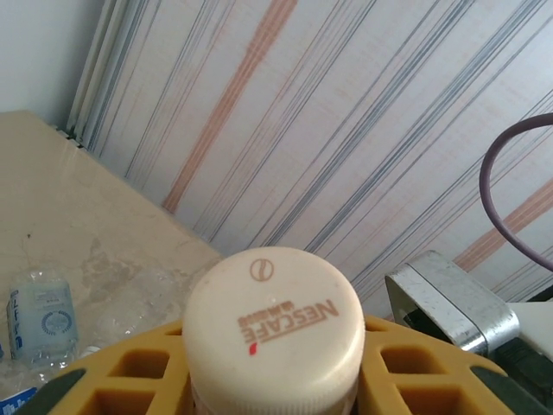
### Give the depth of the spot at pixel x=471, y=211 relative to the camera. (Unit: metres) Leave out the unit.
0.579

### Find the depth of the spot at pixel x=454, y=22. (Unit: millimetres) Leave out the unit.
488

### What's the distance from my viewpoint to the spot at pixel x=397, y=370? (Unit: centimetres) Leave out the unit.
6.6

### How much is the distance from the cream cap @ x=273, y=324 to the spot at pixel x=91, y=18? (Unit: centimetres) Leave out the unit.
78.5

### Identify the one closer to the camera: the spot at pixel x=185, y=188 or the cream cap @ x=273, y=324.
cream cap @ x=273, y=324

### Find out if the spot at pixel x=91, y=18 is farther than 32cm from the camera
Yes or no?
Yes

